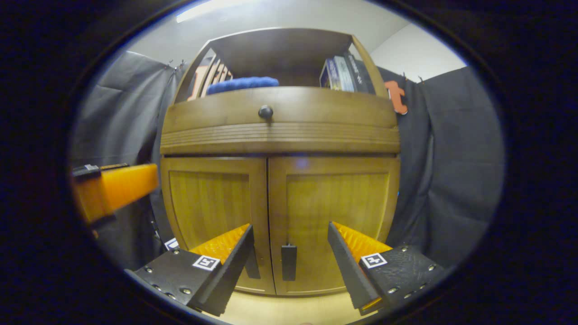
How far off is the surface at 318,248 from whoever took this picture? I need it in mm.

237

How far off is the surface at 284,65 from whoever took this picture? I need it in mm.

566

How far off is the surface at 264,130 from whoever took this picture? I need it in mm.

230

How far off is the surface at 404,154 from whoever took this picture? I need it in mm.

748

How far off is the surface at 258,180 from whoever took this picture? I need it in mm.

233

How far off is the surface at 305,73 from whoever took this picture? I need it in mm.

598

